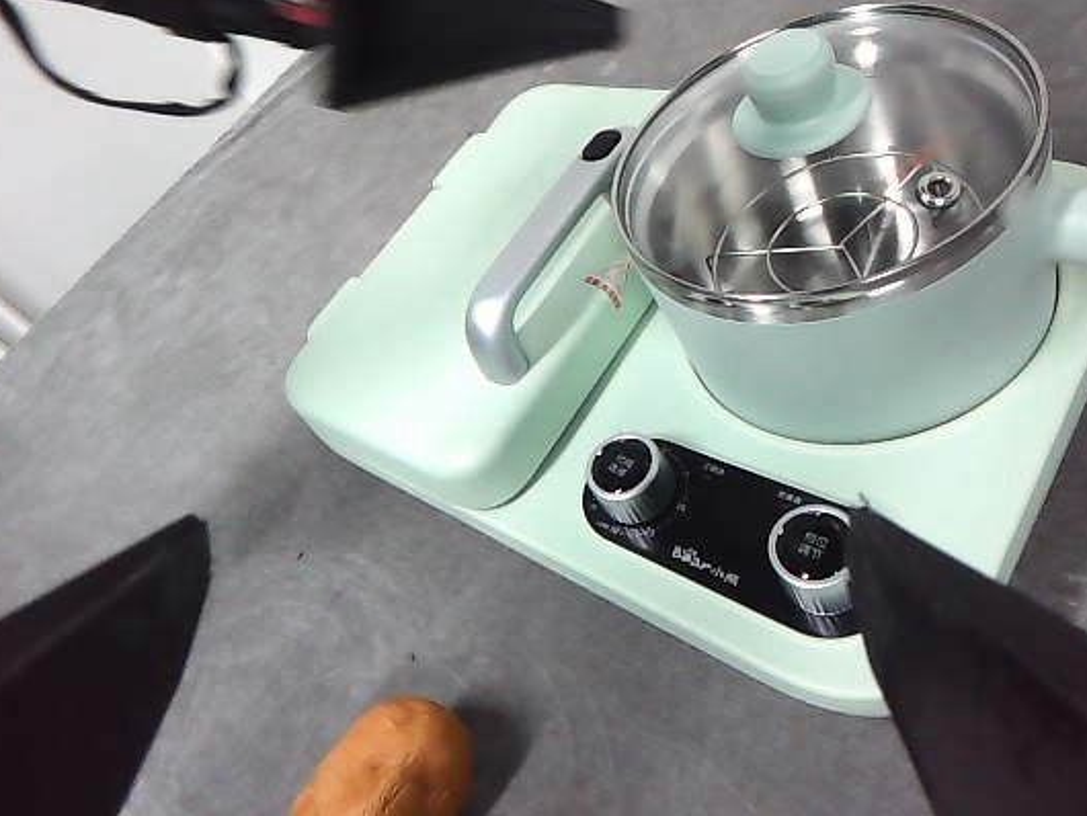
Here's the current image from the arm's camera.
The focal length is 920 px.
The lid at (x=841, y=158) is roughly 10.3 centimeters across.
